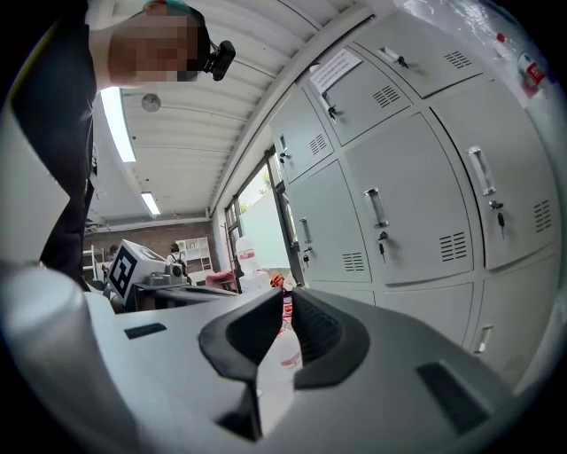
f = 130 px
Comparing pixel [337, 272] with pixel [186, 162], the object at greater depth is pixel [186, 162].
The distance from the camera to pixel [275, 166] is 1.96 m.
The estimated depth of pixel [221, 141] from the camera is 1.86 m.
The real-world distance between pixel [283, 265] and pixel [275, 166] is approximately 1.53 m.
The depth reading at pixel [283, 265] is 2.00 m.
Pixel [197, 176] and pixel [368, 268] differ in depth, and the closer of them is pixel [368, 268].
